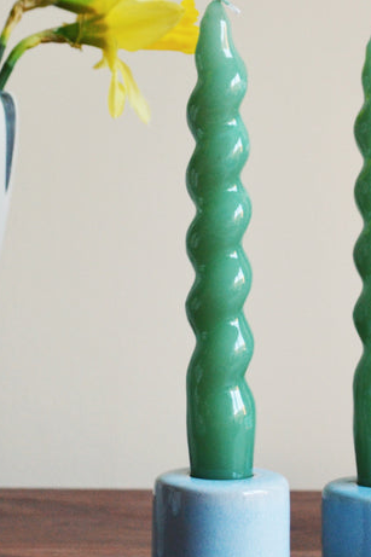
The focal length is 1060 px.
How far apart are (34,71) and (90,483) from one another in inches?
16.7

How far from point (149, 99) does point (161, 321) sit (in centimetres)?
23

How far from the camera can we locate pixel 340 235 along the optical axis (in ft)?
3.52

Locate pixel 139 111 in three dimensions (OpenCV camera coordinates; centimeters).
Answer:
(-3, -10, 62)

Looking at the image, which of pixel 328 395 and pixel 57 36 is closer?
pixel 57 36

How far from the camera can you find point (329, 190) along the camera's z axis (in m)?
1.07

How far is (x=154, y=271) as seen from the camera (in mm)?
1081

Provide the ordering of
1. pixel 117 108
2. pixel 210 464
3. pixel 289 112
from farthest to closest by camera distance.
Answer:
pixel 289 112 → pixel 117 108 → pixel 210 464

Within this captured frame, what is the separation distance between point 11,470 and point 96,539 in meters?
0.43

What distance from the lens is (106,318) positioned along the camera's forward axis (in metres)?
1.09

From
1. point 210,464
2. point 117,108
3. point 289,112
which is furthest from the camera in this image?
point 289,112

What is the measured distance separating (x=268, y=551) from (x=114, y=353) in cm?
62

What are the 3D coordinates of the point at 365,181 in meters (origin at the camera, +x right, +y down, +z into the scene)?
(0.09, -0.05, 0.53)

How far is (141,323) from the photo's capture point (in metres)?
1.09

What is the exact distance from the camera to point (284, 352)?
42.6 inches

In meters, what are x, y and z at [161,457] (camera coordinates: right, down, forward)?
(-0.02, 0.18, 1.10)

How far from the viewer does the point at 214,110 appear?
495 mm

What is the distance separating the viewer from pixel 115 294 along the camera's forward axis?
1.08 meters

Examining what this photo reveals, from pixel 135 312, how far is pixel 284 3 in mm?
349

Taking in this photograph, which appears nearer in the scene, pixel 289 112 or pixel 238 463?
pixel 238 463

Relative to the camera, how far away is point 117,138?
107 cm

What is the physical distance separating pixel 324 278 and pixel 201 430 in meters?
0.60

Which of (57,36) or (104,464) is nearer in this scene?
(57,36)
